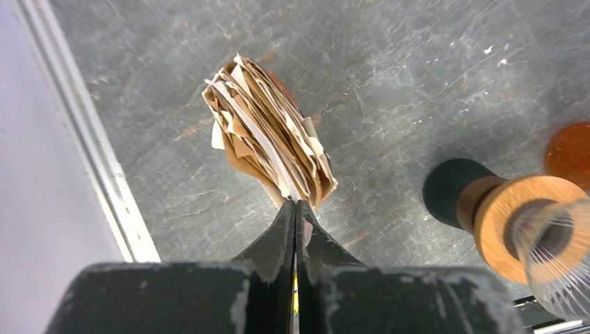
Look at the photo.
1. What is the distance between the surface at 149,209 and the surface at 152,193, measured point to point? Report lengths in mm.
22 millimeters
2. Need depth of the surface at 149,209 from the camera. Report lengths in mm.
409 millimeters
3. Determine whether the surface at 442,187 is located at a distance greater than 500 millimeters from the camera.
no
